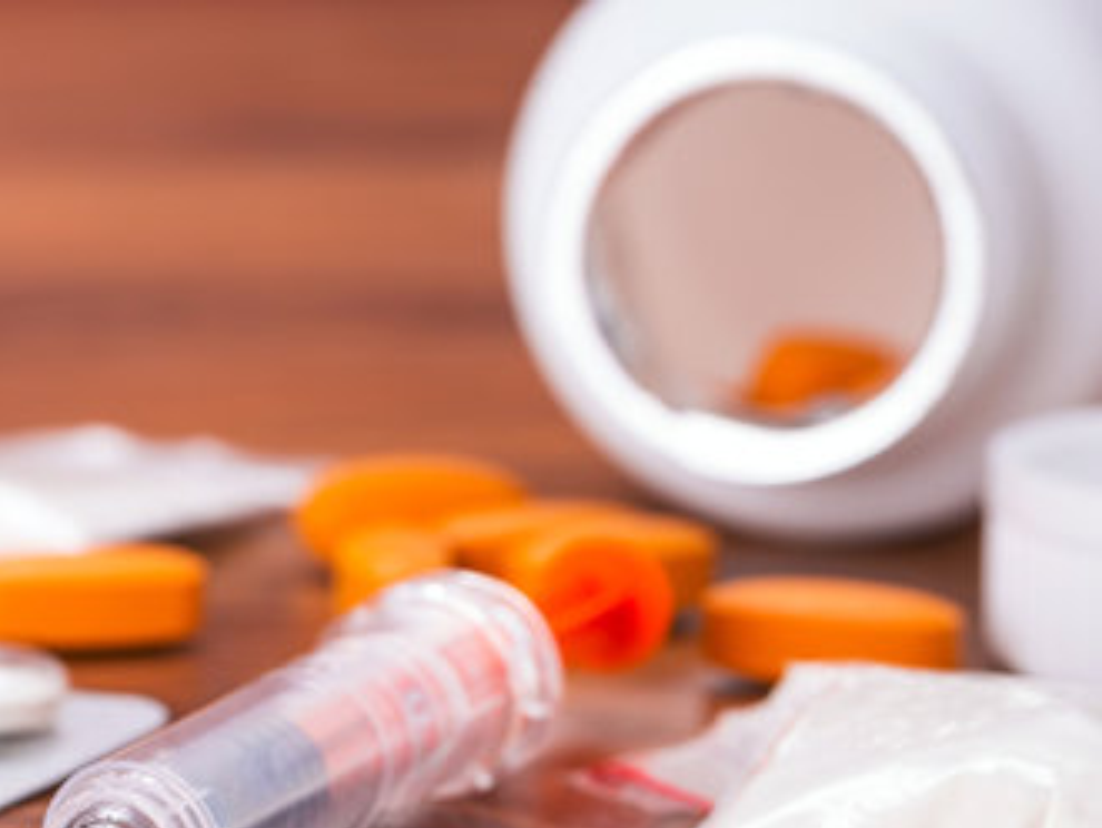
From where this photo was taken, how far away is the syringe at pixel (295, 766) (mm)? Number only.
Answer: 227
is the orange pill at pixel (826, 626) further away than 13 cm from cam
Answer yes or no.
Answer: yes
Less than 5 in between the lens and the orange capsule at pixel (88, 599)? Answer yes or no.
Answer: no
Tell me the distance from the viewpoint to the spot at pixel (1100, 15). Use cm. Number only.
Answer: 28.0
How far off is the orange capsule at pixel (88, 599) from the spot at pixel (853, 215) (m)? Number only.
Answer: 0.073
